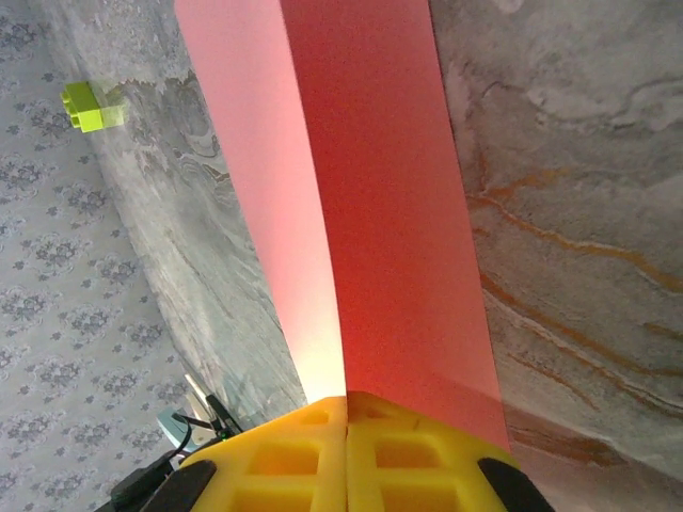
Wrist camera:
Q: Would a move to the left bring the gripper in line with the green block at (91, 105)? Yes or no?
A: yes
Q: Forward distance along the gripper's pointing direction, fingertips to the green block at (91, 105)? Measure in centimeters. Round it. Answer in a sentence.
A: The gripper's remaining advance to be level with the green block at (91, 105) is 34 cm.
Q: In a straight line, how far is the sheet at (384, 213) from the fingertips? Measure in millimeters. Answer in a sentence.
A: The straight-line distance between the gripper tips and the sheet at (384, 213) is 46 mm.
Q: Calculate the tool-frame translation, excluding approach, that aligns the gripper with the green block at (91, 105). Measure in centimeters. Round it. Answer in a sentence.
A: The in-plane displacement from the gripper axis to the green block at (91, 105) amounts to 23 cm to the left and 4 cm up.
